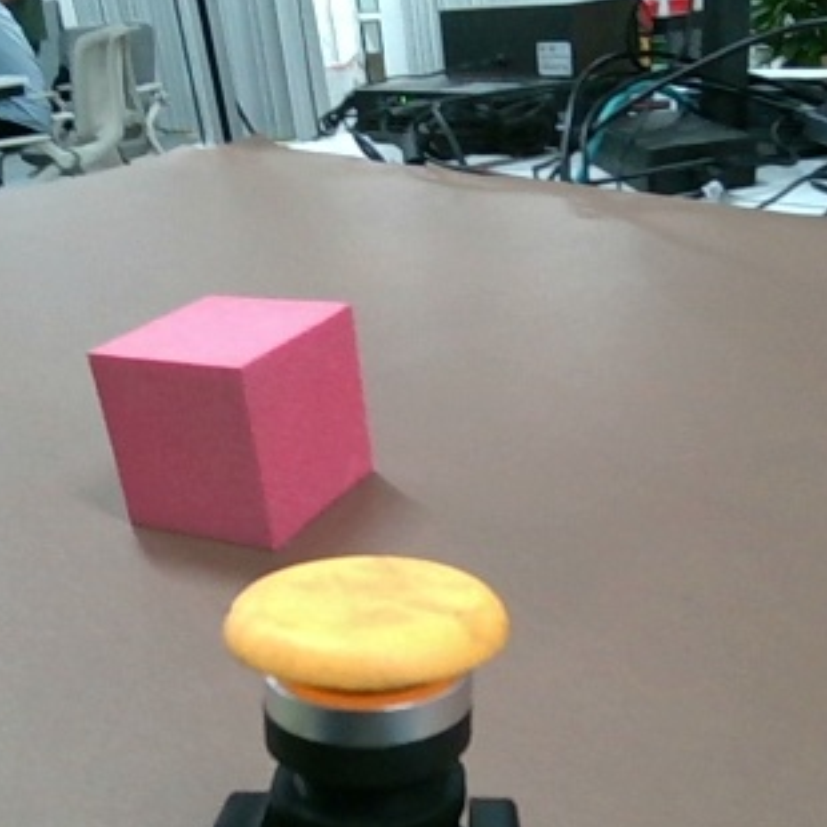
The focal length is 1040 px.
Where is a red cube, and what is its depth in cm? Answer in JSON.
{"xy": [233, 409], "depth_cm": 29.1}
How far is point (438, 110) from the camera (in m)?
0.942
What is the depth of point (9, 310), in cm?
60.0
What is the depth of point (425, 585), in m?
0.144
